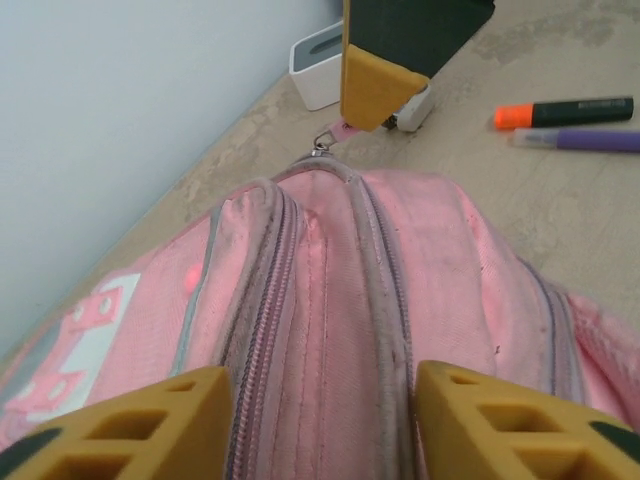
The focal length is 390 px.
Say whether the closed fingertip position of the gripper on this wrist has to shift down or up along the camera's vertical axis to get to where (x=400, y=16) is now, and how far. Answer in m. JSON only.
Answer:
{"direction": "up", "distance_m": 0.118}

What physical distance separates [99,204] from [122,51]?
225 millimetres

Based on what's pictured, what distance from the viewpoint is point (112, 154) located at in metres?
0.58

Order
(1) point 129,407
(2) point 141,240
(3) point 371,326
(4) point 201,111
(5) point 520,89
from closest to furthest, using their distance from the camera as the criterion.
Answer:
(1) point 129,407 → (3) point 371,326 → (5) point 520,89 → (2) point 141,240 → (4) point 201,111

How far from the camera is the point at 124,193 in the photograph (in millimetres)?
603

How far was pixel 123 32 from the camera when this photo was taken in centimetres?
55.5

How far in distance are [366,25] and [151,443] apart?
0.498ft

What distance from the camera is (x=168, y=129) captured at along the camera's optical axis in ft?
2.08

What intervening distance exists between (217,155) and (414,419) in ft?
1.81

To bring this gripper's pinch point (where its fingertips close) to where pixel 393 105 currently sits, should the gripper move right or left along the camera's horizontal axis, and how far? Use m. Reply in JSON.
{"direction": "right", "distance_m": 0.033}

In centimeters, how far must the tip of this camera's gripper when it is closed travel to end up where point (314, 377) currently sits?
1.2

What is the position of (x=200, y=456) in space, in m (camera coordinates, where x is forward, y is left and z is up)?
(0.073, 0.022, -0.042)

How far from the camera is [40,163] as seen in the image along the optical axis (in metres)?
0.51

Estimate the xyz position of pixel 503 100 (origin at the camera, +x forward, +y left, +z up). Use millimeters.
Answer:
(406, -197, 144)

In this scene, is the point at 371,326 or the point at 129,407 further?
the point at 371,326

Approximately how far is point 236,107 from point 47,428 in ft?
2.36

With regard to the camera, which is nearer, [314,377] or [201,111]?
[314,377]

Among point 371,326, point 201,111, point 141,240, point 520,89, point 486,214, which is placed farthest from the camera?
point 201,111

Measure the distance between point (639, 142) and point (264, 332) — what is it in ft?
1.10

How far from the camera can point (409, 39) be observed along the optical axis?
15.1 cm

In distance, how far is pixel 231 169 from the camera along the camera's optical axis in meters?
0.55

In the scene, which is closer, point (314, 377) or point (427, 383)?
point (427, 383)

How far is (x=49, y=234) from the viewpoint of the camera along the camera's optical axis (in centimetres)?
53.8

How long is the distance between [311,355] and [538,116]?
0.35 m

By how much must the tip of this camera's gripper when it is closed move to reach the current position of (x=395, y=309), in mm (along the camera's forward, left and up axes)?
(12, -21, 15)

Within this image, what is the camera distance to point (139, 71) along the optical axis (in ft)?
1.91

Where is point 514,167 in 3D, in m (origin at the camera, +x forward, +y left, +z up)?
(0.340, -0.174, 0.061)
